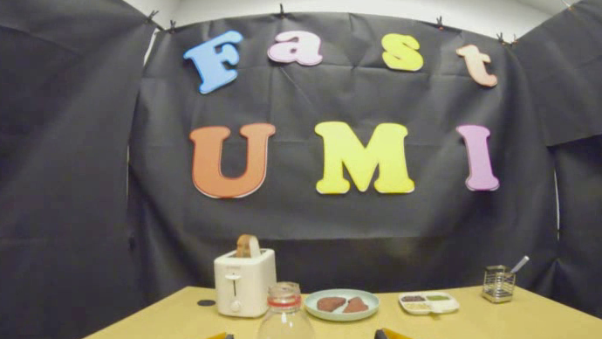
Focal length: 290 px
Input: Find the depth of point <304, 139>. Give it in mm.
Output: Somewhere near 1025 millimetres.
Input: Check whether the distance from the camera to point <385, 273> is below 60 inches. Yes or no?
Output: yes
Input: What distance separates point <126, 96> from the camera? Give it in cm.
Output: The depth is 102.0 centimetres.
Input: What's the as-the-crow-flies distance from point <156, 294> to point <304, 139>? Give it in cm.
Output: Roughly 86.5 centimetres in a straight line.
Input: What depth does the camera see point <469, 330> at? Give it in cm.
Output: About 41.7 centimetres.
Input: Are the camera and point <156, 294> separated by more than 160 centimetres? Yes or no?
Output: no
